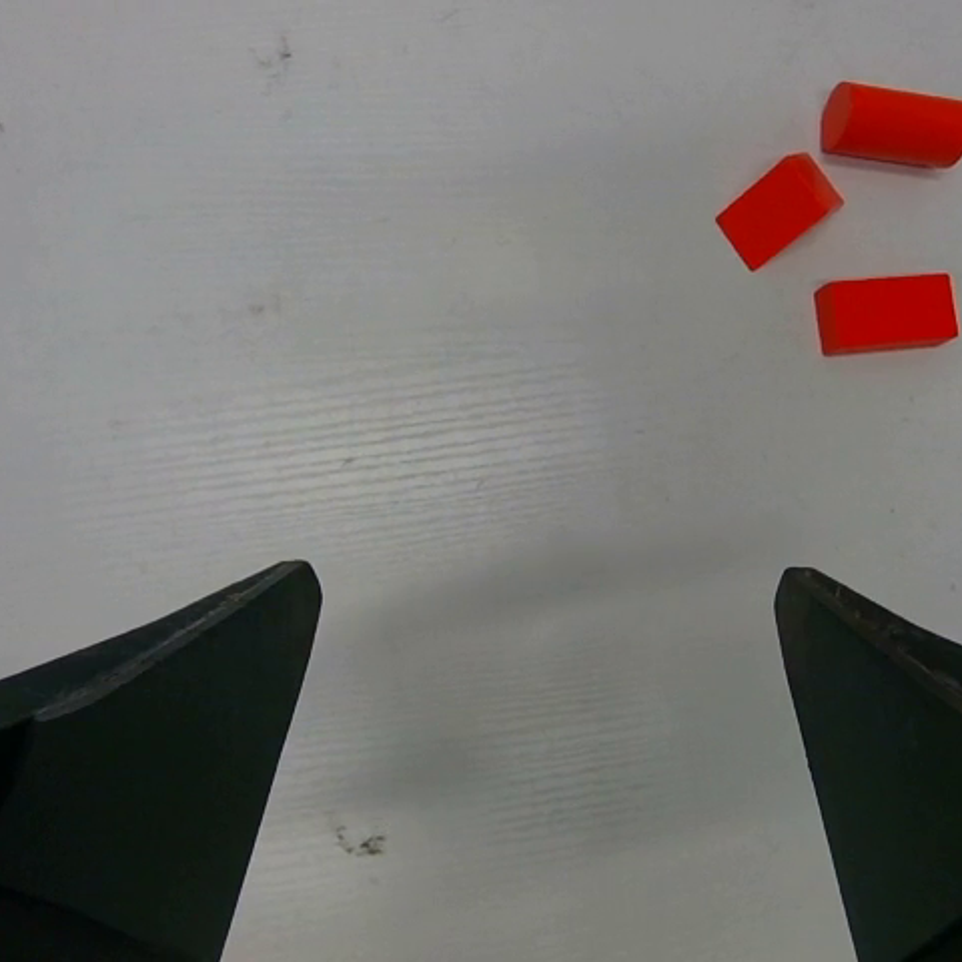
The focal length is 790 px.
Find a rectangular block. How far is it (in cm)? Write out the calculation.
Location: (874, 311)
Endpoints: (819, 319), (954, 307)
Size in pixels = sqrt((954 - 819)^2 + (319 - 307)^2) = 136 px
Physical size ≈ 5.2 cm
Depth = focal length * physical size / size in pixels = 790 * 5.2 / 136 = 30.2 cm
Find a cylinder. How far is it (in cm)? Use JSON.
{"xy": [888, 125], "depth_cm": 28.2}
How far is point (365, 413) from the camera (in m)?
0.268
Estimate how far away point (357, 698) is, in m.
0.263
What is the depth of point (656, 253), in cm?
28.7
